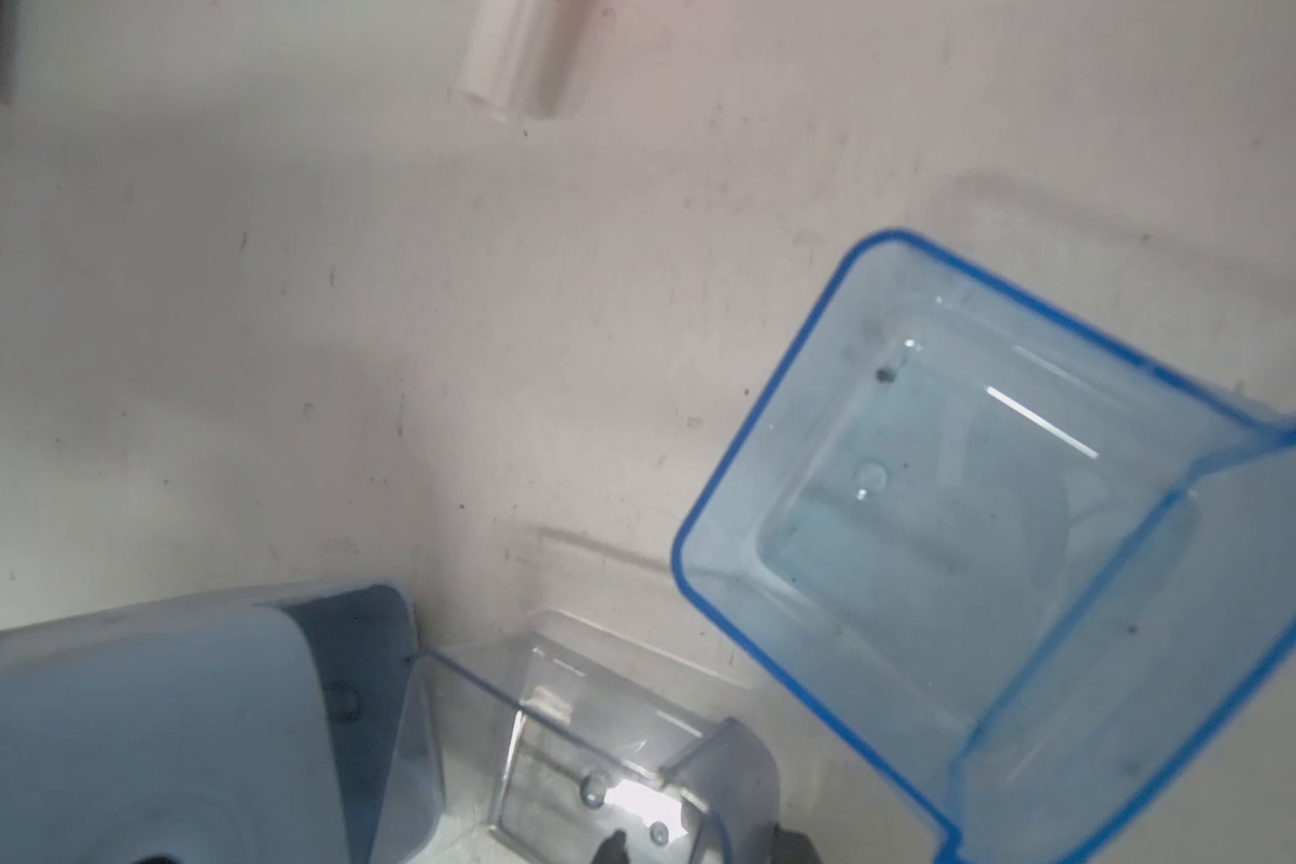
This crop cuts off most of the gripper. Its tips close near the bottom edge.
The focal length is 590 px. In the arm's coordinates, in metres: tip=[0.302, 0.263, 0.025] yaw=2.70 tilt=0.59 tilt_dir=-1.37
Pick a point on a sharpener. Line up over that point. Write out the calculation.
Sharpener: pixel (59, 795)
Spot straight below the gripper: (693, 841)
Offset right in the image ≈ -0.069 m
Offset up in the image ≈ 0.016 m
Image right, in the arm's axes = (cos(yaw), sin(yaw)) = (cos(2.70), sin(2.70)) = (-0.904, 0.427)
Image up, in the arm's axes = (-sin(yaw), cos(yaw)) = (-0.427, -0.904)
Move = offset right · image right + offset up · image up = -0.069 · (-0.904, 0.427) + 0.016 · (-0.427, -0.904) = (0.056, -0.044) m
Target = tip + move = (0.302, 0.263) + (0.056, -0.044) = (0.358, 0.219) m
Length of the move = √(0.056² + (-0.044)²) = 0.071 m
Already lined up (within 0.02 m)? 0.071 ≥ 0.02, so no
